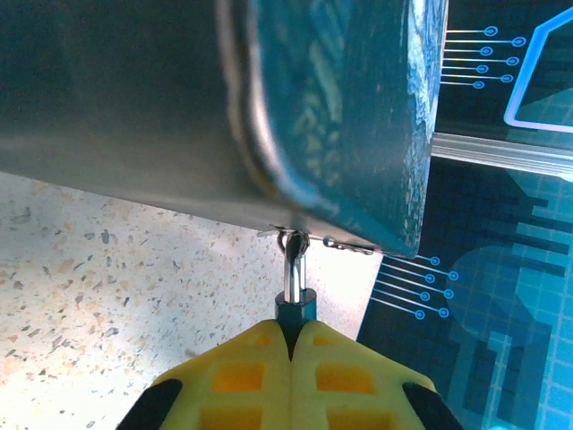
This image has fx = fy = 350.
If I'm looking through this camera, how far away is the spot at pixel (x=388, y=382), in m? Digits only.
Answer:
0.062
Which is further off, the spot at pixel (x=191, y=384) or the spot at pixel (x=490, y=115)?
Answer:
spot at pixel (x=490, y=115)
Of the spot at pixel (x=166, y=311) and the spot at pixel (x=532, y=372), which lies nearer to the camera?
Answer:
spot at pixel (x=166, y=311)
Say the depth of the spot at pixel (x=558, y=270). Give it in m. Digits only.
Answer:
0.621
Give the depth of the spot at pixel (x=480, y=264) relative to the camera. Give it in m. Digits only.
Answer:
0.665
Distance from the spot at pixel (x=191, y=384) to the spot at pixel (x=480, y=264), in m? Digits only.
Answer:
0.722
